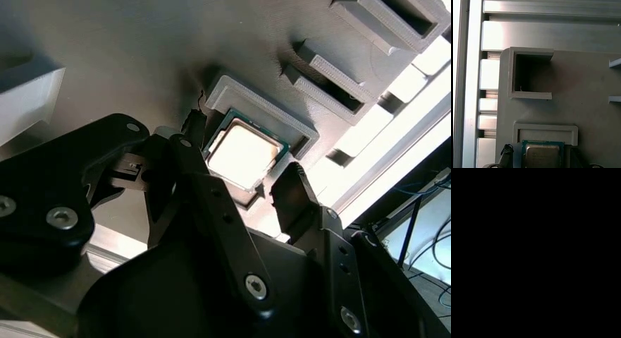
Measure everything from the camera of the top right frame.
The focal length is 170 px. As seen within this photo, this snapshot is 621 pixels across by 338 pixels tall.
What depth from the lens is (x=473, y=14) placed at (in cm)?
17.2

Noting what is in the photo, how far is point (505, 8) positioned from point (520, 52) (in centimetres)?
7.5

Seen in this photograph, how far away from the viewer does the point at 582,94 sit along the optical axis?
0.541 feet

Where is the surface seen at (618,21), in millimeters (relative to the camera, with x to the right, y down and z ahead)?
(85, -65, 178)

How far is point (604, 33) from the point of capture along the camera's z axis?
17.5cm

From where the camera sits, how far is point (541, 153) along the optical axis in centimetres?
14.6

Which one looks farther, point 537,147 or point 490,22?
point 490,22

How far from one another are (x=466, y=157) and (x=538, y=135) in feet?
0.261

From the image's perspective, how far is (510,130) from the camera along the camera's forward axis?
6.32 inches

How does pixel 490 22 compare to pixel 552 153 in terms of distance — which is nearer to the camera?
pixel 552 153

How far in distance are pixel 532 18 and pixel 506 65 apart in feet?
0.187

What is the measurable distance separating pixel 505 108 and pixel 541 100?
3.5cm

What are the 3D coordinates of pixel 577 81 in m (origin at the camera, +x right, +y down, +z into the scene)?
(0.040, -0.003, 0.165)

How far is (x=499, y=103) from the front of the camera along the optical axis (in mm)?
162

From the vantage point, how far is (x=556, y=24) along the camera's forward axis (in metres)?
0.174

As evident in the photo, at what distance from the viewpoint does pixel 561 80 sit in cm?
16.5

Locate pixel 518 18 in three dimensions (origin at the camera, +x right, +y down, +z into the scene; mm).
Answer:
(-19, -68, 176)

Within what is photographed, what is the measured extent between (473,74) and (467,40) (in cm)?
3.7

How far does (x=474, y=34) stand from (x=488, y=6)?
1.28 inches

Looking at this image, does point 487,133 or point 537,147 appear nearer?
point 537,147

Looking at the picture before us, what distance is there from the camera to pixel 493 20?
176 mm
